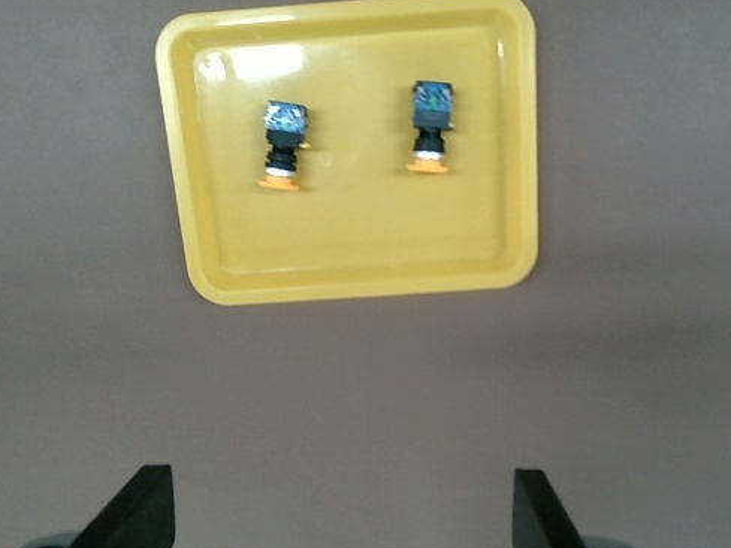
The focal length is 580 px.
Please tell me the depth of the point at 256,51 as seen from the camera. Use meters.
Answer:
~0.538 meters.
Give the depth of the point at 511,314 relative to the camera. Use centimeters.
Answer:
~58.1 centimeters.
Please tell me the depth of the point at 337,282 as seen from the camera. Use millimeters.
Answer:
~566 millimeters.
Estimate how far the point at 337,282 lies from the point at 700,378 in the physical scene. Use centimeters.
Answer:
~38.9 centimeters.
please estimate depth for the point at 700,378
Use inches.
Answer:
~23.0 inches.
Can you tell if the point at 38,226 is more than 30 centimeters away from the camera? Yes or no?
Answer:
Yes.
